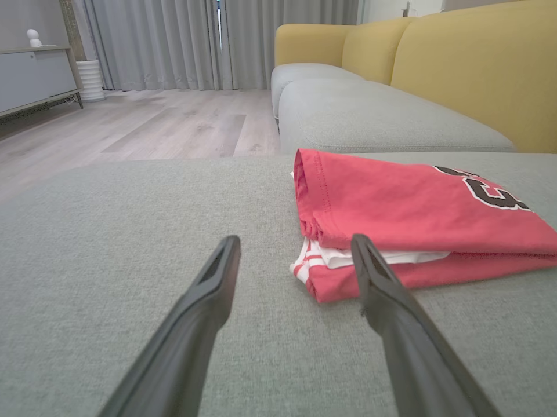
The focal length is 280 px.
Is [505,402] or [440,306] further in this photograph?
[440,306]

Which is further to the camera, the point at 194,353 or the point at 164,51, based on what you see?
the point at 164,51

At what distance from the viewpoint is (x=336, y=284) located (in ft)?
0.59

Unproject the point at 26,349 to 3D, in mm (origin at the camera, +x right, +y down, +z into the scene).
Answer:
(-154, 86, 170)

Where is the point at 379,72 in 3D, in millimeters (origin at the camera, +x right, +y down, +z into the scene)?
(596, -802, 1663)

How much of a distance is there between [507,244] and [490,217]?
0.03 metres

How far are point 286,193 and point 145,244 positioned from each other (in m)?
0.15

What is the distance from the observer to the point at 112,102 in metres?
2.85

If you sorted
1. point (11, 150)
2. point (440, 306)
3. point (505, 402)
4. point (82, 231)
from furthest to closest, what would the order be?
1. point (11, 150)
2. point (82, 231)
3. point (440, 306)
4. point (505, 402)

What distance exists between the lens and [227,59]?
3.40 meters

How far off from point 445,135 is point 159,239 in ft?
2.21

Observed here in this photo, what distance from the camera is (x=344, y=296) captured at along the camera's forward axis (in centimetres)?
18.6

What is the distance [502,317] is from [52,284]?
32.5cm

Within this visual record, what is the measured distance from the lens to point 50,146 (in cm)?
170.1

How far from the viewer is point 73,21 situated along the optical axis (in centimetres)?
265.8

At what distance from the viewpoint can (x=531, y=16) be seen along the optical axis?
69.2cm

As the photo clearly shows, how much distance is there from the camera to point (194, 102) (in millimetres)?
2785

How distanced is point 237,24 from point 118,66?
148.3cm

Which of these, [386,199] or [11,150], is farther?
[11,150]

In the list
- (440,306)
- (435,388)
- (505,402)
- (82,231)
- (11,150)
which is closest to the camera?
(435,388)

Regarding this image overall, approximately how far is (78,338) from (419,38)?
156.4cm

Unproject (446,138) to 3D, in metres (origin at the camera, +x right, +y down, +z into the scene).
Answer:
(0.393, -0.164, 0.646)

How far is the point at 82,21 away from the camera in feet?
10.45
